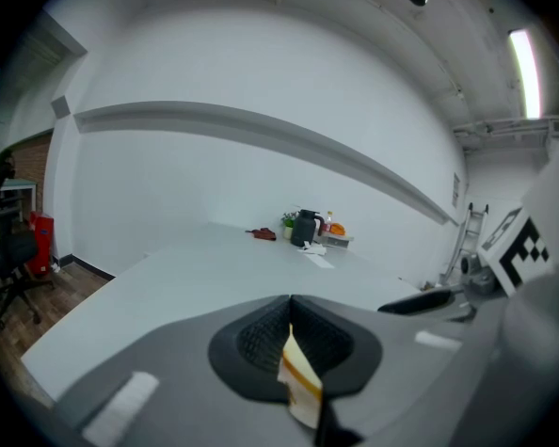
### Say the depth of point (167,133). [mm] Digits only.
715

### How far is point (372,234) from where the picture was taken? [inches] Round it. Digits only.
45

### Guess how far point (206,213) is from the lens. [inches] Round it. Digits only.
34

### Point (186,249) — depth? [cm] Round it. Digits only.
43

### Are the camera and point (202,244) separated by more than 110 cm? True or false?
false

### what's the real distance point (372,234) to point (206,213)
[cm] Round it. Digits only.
136

